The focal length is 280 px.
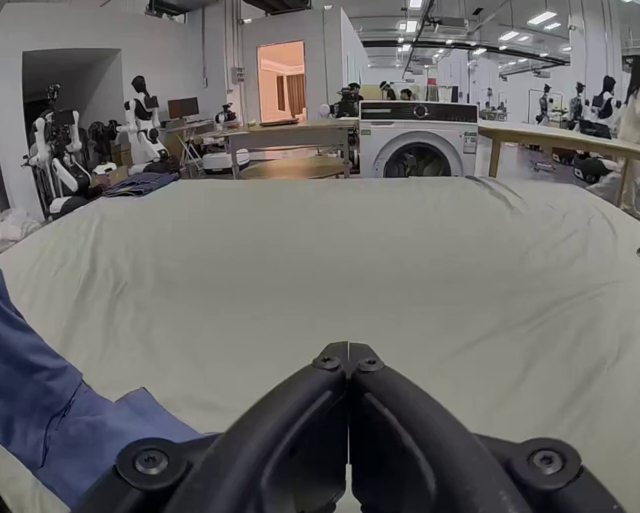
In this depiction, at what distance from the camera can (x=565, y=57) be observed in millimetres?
4401

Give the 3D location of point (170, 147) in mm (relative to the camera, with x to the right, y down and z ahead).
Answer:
(-2552, -1734, 4147)

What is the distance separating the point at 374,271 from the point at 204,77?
6534mm

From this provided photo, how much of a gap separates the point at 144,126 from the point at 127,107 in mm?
365

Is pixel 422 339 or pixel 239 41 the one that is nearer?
pixel 422 339

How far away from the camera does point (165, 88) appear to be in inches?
170.88

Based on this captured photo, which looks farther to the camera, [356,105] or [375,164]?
[356,105]

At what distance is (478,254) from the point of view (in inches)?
17.59

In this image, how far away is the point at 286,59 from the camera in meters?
5.50

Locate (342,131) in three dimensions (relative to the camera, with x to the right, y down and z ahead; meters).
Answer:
(0.111, -0.670, 1.428)

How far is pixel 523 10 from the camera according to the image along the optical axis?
13.901 feet

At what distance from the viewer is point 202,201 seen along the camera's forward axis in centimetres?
85.0

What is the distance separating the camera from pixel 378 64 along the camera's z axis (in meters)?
6.49

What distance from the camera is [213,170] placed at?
3829 millimetres

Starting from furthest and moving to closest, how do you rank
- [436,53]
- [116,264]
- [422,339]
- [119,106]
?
1. [436,53]
2. [119,106]
3. [116,264]
4. [422,339]

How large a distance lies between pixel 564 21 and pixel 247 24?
7.99m

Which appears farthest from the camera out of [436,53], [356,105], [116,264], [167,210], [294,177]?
[436,53]

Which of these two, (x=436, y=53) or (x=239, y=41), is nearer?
(x=239, y=41)

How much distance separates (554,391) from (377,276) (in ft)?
0.95

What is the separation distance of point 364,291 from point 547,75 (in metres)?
8.43

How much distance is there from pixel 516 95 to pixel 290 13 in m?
5.88

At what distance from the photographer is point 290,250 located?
52.4 centimetres

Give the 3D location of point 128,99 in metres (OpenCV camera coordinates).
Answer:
(-3.368, -2.507, 3.657)
